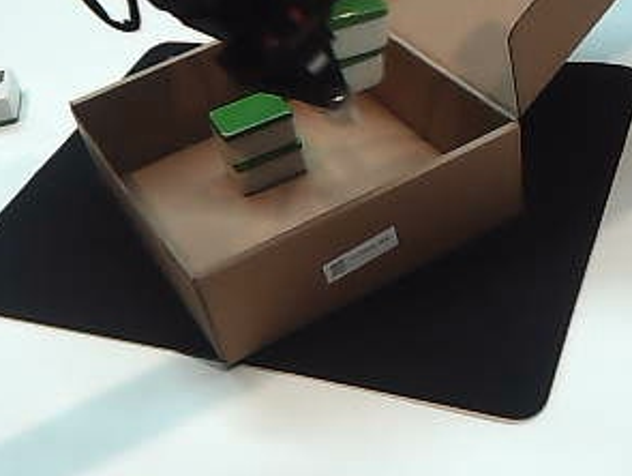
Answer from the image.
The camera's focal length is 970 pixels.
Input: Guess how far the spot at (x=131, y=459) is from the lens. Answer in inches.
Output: Around 18.0 in.
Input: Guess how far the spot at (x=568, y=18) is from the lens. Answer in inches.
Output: Around 18.7 in.
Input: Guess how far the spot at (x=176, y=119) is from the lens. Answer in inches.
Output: Around 24.6 in.
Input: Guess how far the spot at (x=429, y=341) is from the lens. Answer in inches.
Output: Around 18.8 in.
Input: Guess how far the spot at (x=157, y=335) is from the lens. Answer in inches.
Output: Around 20.3 in.
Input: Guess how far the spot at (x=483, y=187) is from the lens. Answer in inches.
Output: Around 19.9 in.
